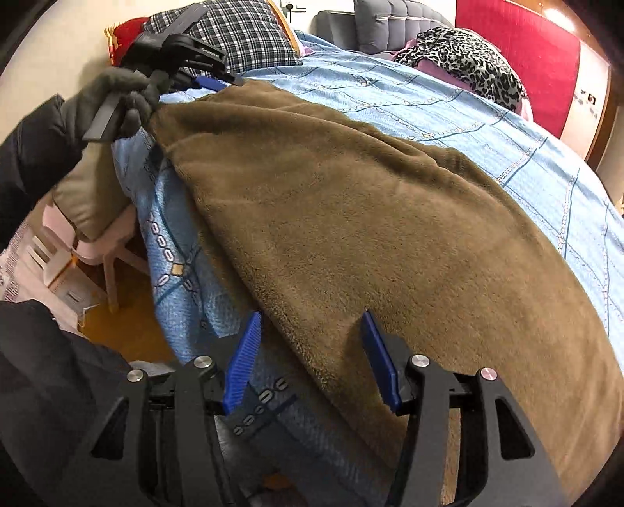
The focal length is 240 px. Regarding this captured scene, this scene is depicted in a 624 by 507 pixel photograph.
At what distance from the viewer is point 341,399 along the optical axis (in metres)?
0.10

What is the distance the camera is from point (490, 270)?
12.4 cm

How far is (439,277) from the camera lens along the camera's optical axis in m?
0.12

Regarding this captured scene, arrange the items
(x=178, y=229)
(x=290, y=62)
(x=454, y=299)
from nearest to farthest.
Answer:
(x=454, y=299) < (x=178, y=229) < (x=290, y=62)

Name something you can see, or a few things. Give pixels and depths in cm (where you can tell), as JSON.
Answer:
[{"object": "blue patterned cover", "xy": [487, 129], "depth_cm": 36.3}, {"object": "plaid pillow", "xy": [242, 35]}, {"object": "cushion", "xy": [90, 218]}, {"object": "leopard-print fabric", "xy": [468, 62]}]

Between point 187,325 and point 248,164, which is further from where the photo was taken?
point 248,164

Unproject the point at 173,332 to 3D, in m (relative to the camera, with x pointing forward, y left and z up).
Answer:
(0.161, 0.108, -0.061)

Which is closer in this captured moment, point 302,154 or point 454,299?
point 454,299

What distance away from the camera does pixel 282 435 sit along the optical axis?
0.376ft

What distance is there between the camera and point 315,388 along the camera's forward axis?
0.357 feet

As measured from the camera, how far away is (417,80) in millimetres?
496

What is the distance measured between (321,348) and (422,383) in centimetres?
5.6

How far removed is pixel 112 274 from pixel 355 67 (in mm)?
1116

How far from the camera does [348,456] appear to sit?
0.300 ft

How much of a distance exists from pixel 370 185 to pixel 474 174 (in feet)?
0.38

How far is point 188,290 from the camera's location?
6.75 inches

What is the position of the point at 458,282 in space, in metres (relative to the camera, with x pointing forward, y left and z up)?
(0.121, -0.087, -0.016)

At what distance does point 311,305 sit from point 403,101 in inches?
19.16
